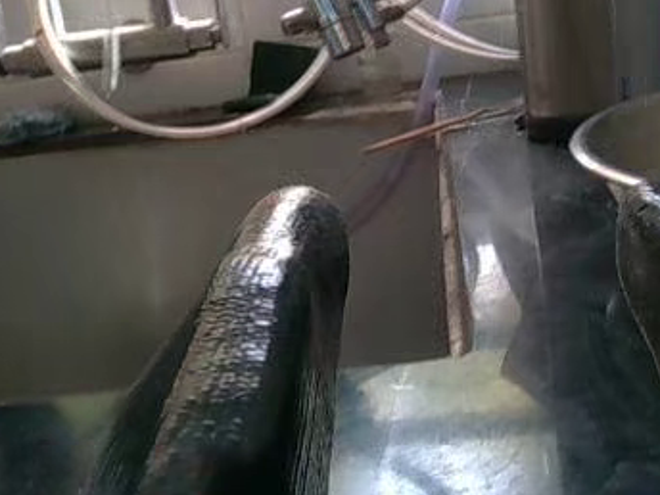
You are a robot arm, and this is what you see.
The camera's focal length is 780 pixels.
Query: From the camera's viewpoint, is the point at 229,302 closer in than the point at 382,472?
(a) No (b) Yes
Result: b
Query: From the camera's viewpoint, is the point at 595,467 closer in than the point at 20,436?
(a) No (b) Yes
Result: b
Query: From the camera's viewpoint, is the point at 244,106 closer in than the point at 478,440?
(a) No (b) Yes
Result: a
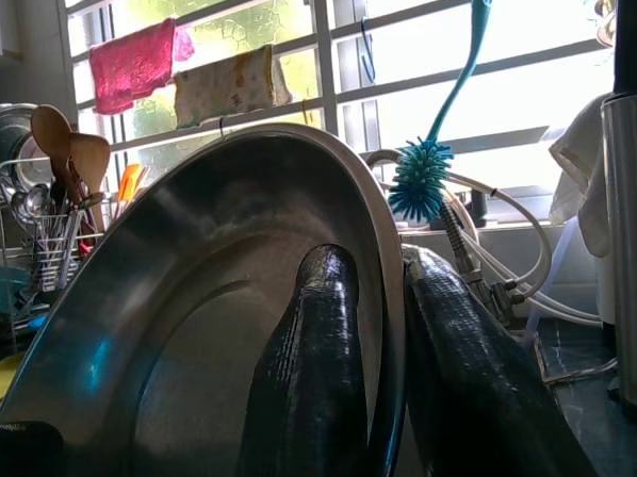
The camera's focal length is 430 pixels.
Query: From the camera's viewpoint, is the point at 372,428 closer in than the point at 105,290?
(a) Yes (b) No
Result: a
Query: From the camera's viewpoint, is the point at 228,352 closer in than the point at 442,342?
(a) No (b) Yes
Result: a
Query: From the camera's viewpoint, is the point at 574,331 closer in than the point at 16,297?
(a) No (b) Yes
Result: b
